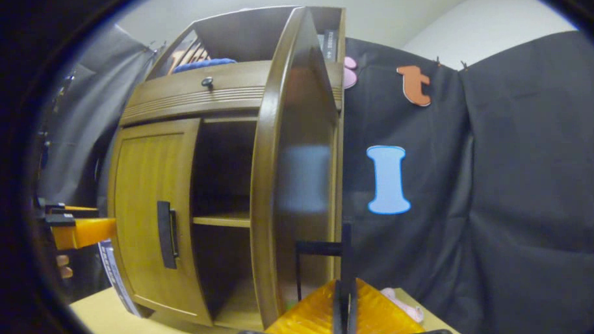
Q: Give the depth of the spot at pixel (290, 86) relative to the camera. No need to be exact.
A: 0.15 meters.
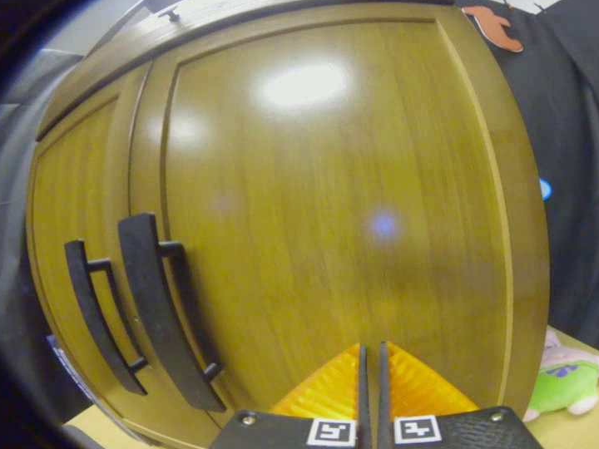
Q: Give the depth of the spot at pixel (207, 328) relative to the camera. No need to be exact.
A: 0.18 meters.
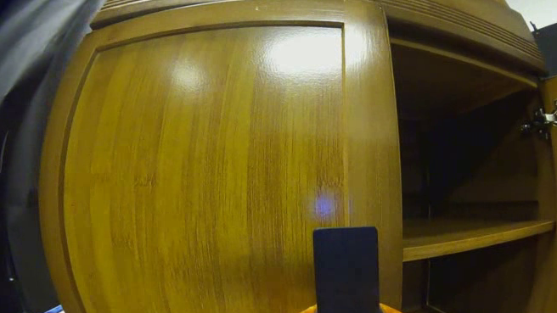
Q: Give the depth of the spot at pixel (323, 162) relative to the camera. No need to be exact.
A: 0.14 meters.
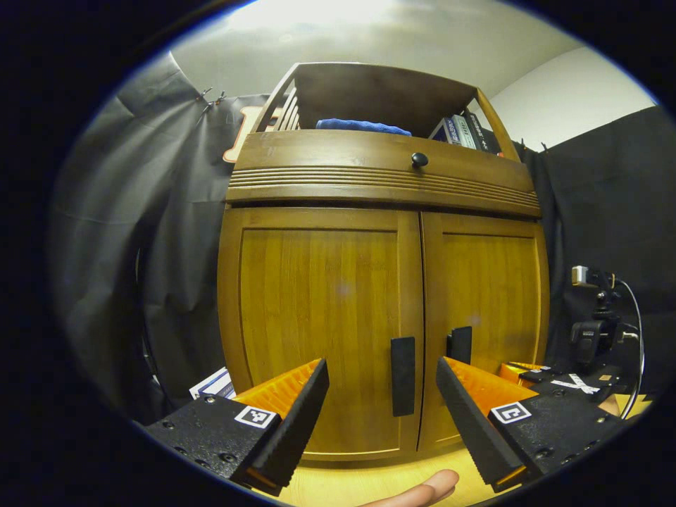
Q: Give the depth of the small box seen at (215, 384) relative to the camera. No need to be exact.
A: 0.27 meters.
